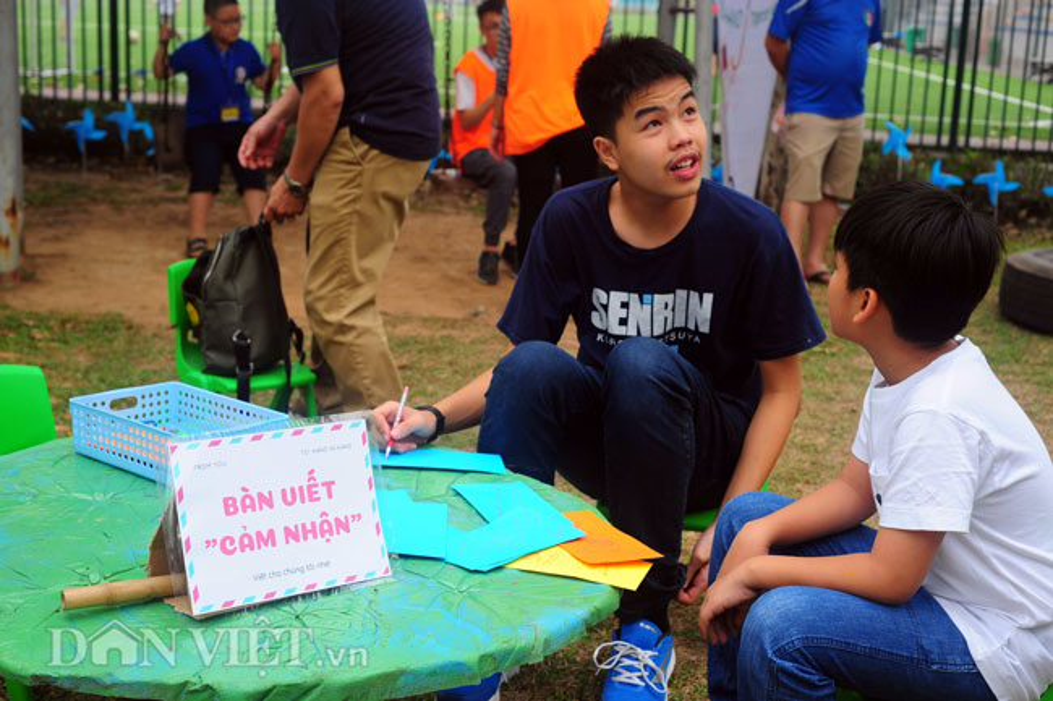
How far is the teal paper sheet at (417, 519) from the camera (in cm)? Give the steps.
Opposite edges: (381, 523), (449, 523)
Physical size ≈ 11.0 cm
Apparent size = 449 - 381 = 68 px
Focal length ≈ 1180 px
Distance = focal length · physical size / apparent size = 1180 · 11.0 / 68 = 190.9 cm
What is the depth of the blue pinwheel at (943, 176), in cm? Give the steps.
Opposite edges: (935, 160), (962, 185)
Physical size ≈ 23.5 cm
Apparent size = √((962 - 935)² + (185 - 160)²) = 37 px
Distance = focal length · physical size / apparent size = 1180 · 23.5 / 37 = 749.5 cm
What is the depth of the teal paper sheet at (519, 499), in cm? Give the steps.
Opposite edges: (453, 485), (570, 523)
Physical size ≈ 21.4 cm
Apparent size = √((570 - 453)² + (523 - 485)²) = 123 px
Distance = focal length · physical size / apparent size = 1180 · 21.4 / 123 = 205.3 cm
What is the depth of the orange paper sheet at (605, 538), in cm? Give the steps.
Opposite edges: (566, 512), (645, 561)
Physical size ≈ 14.9 cm
Apparent size = √((645 - 566)² + (561 - 512)²) = 93 px
Distance = focal length · physical size / apparent size = 1180 · 14.9 / 93 = 189.1 cm
